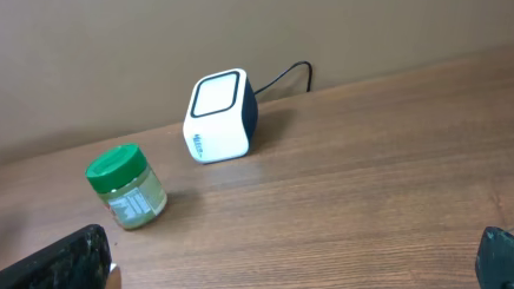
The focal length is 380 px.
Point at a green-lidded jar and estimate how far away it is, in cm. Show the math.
Position in the image: (123, 179)
Opposite edges: (106, 152), (149, 220)
Size in pixels = √((149 - 106)² + (220 - 152)²) = 80 px
Real size ≈ 9.6 cm
Distance = focal length · real size / size in pixels = 380 · 9.6 / 80 = 45.6 cm
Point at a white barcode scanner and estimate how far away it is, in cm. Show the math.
Position in the image: (222, 110)
Opposite edges: (183, 123), (257, 108)
Size in pixels = √((257 - 183)² + (123 - 108)²) = 76 px
Real size ≈ 10.7 cm
Distance = focal length · real size / size in pixels = 380 · 10.7 / 76 = 53.5 cm
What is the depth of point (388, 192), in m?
0.373
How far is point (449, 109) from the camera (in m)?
0.470
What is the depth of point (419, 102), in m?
0.507
